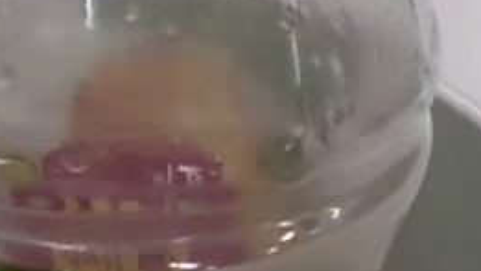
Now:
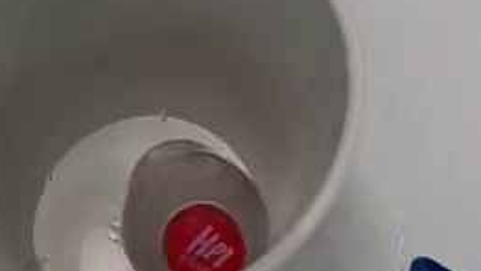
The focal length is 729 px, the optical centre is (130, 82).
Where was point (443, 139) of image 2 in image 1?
out of view
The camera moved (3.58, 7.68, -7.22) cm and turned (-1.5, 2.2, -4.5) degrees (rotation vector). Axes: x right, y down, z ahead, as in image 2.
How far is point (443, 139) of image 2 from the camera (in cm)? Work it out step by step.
Match in image 1: out of view, so can't triangulate
Depth by eye ≈ 49.7 cm
